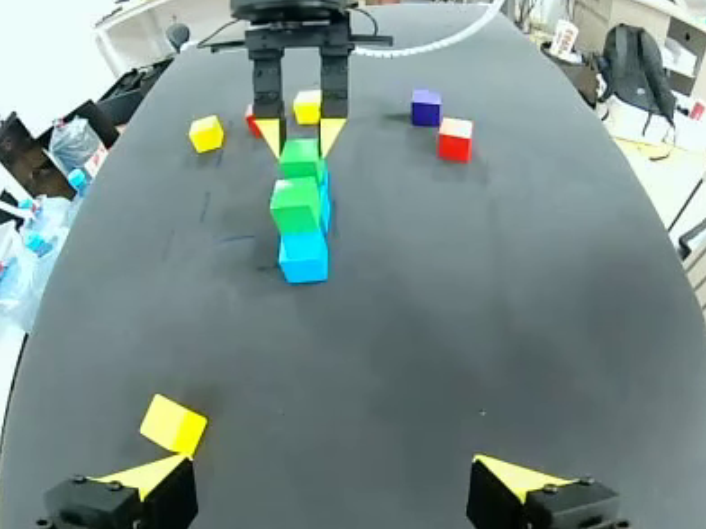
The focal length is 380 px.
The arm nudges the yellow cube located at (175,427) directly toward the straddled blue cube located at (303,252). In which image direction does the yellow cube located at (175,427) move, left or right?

right

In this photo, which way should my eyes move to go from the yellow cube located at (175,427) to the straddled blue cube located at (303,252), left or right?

right

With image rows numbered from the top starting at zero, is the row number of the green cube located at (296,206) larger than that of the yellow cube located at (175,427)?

no

